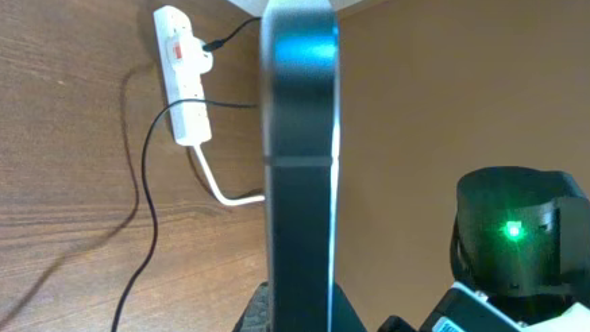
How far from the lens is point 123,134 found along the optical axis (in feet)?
1.758

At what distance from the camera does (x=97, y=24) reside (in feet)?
1.763

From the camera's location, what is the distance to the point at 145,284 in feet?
1.687

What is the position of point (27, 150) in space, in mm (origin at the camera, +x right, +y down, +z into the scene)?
(-255, -15, 421)

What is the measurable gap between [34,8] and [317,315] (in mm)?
521

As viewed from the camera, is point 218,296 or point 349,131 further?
point 349,131

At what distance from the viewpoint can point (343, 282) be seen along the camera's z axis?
3.284ft

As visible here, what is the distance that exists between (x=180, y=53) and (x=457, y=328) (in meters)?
0.537

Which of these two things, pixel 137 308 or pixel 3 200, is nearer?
pixel 3 200

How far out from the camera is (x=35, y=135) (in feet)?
1.414

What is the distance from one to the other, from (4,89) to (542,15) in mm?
876

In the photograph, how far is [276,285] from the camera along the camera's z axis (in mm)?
62

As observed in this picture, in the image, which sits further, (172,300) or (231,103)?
(231,103)

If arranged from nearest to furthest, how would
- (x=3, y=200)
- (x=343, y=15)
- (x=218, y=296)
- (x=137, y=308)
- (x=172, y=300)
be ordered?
(x=3, y=200), (x=137, y=308), (x=172, y=300), (x=218, y=296), (x=343, y=15)

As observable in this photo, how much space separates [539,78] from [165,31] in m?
0.679

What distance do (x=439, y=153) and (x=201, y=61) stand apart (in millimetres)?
524

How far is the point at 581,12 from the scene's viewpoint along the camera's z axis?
0.786m

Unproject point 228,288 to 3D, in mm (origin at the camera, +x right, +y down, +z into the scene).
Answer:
(-98, 180, 658)

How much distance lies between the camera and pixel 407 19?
0.938 m

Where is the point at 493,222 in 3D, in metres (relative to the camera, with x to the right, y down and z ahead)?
(0.107, 0.030, 0.234)

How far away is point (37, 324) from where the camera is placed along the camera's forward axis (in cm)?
39.3

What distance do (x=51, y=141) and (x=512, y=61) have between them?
0.797 meters

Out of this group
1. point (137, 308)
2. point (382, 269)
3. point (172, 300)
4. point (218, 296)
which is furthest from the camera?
point (382, 269)
